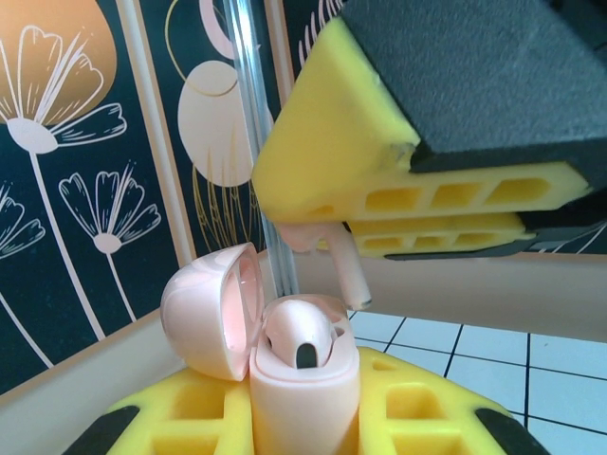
[request] I want the depth gap: how far behind pixel (382, 131) is pixel (36, 84)? No need to be exact. Tell me briefly.
[reply] Something like 16 inches.
[request] How far away from the viewer does pixel (530, 396) sit? No need to be exact. Tell me briefly.
[reply] The camera is 18 inches from pixel (530, 396).
[request] Tell me the distance from the camera to pixel (585, 208). No need to be exact. Tell me briefly.
[reply] Pixel (585, 208) sits about 4 inches away.
[request] Less than 5 inches from the camera: is that where pixel (561, 54) is? Return a boolean.
[reply] True
